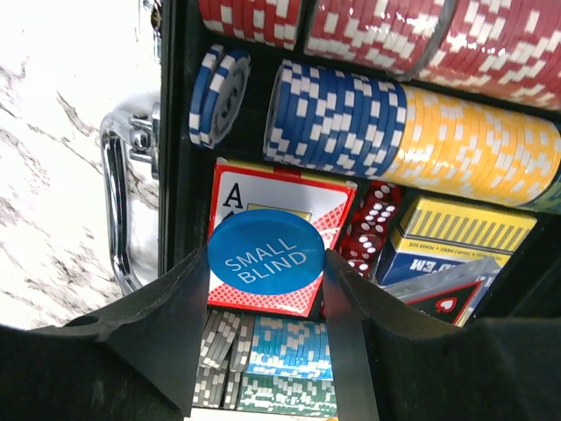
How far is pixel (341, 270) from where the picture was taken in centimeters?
About 11.4 centimetres from the camera.
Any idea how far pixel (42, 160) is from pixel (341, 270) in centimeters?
It's about 16.5 centimetres.
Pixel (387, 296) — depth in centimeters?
The camera is 8.7 centimetres from pixel (387, 296).
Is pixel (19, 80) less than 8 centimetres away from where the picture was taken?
No.
